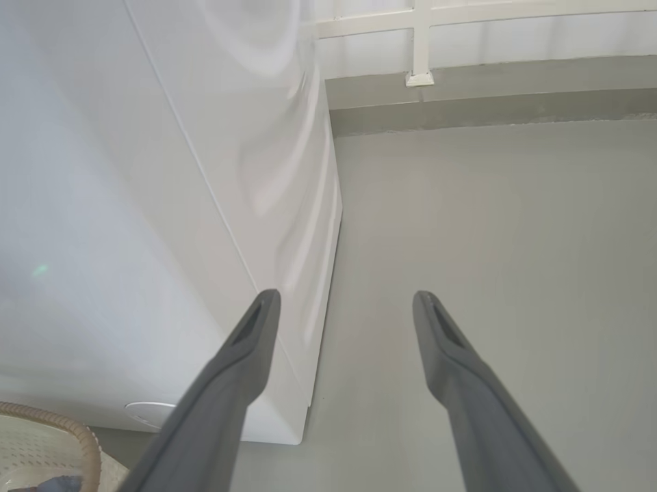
Judge whether the surface at (250, 201) lies more than 46cm away from the camera.
No
Could you check if the white rail at (419, 42) is closer to the camera than 140cm?
Yes
Range to the surface at (58, 288)?
17.6cm
Tell me how far into the scene the surface at (584, 266) sits, measured from the camera.
46.3cm
camera to the surface at (5, 249) distance pls
15.9cm
How far is the surface at (113, 108) from me, looking through this camera?
12.1cm
Tell me if the surface at (5, 238) is beyond 28cm from the camera.
No
